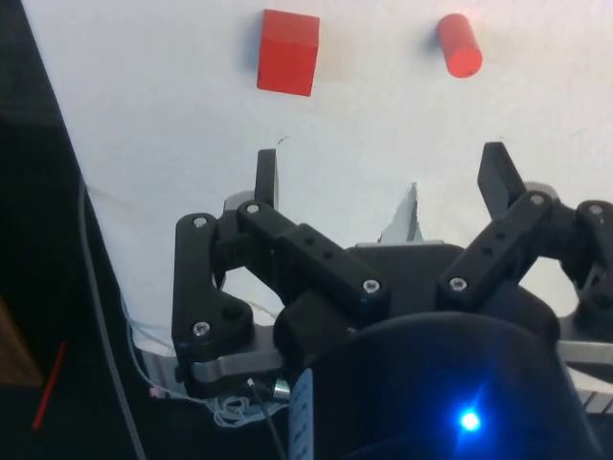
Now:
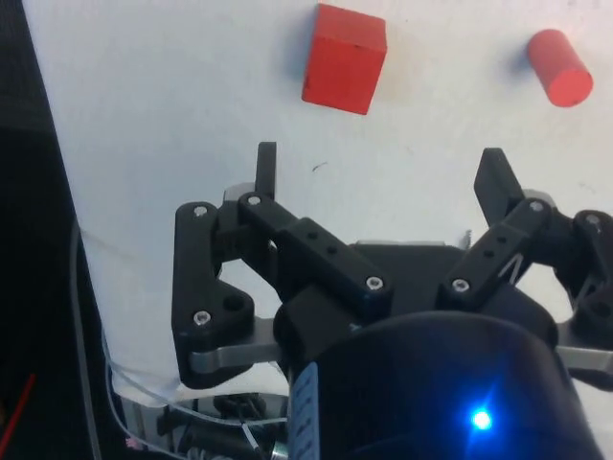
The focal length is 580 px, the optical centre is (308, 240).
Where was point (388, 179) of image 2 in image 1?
[341, 146]
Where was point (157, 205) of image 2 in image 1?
[154, 182]
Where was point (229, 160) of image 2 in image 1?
[208, 140]
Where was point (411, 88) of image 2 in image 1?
[348, 70]
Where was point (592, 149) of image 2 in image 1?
[504, 107]
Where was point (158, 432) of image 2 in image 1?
[176, 380]
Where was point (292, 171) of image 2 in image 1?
[261, 145]
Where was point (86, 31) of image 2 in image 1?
[81, 45]
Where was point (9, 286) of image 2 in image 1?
[34, 266]
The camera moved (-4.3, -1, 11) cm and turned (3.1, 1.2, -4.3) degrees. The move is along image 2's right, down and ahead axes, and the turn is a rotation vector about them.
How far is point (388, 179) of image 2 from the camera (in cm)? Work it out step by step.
Same point in image 1: (341, 146)
Lens distortion: small
With the camera's turn undone = (341, 146) rotated by (-3.1, -1.2, 4.3) degrees = (334, 180)
Parallax in x = 334 − 388 = -54 px
Pixels from centre = 334 − 308 = 26 px
Depth = (focal length × move right − pixels from centre × move ahead) / parallax = (580 × (-4.3) − 26 × 11) / (-54) = (-2494 − 286) / (-54) = -2780 / (-54) = 51.5 cm
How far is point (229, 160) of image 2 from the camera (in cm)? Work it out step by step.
Same point in image 1: (208, 140)
Lens distortion: small
With the camera's turn undone = (208, 140) rotated by (-3.1, -1.2, 4.3) degrees = (203, 164)
Parallax in x = 203 − 229 = -26 px
Pixels from centre = 203 − 308 = -105 px
Depth = (focal length × move right − pixels from centre × move ahead) / parallax = (580 × (-4.3) − (-105) × 11) / (-26) = (-2494 − (-1155)) / (-26) = -1339 / (-26) = 51.5 cm
